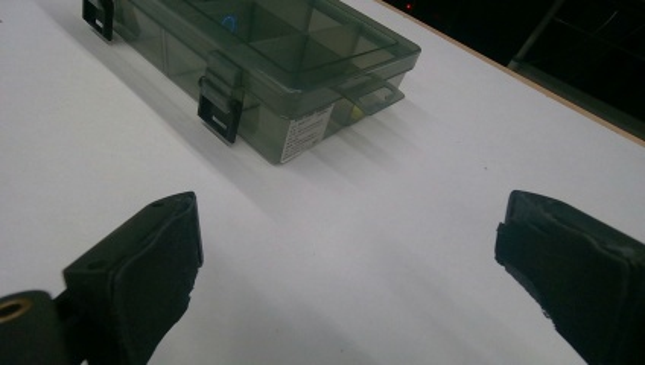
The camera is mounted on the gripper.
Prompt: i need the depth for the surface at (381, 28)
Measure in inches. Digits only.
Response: 9.3

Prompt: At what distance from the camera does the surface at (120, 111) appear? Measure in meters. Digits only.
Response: 0.173

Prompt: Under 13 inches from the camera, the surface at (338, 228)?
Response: Yes

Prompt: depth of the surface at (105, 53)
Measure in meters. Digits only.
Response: 0.205

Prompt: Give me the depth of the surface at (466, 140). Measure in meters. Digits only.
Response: 0.251

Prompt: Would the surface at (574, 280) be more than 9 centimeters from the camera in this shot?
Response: No

